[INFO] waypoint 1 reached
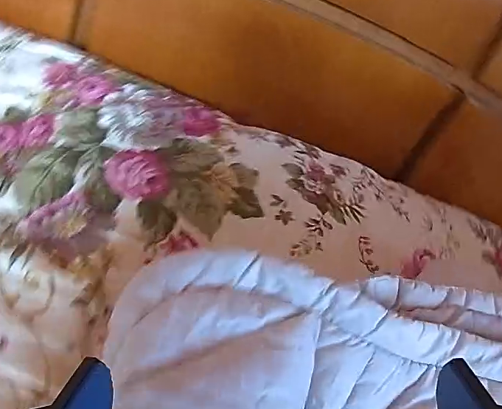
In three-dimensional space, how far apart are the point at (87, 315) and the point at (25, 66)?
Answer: around 25.9 cm
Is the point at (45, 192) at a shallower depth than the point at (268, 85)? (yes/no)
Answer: yes
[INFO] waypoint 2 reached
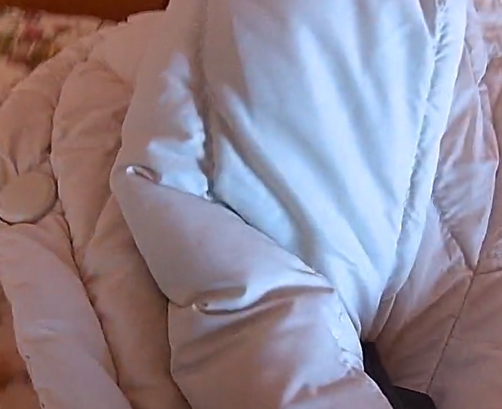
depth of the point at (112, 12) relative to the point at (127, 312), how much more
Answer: around 30.9 cm
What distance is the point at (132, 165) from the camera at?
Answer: around 10.1 cm
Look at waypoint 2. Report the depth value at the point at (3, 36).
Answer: around 30.1 cm
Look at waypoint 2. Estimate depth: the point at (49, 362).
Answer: around 8.4 cm
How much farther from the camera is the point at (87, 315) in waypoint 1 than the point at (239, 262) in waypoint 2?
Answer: 16.4 cm
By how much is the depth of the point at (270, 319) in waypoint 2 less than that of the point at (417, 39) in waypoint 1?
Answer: 34.3 cm
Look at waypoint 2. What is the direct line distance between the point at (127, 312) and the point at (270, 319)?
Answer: around 3.3 cm
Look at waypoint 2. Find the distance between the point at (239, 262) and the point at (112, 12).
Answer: around 39.6 cm
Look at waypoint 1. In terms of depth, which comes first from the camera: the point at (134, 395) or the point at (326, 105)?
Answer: the point at (134, 395)
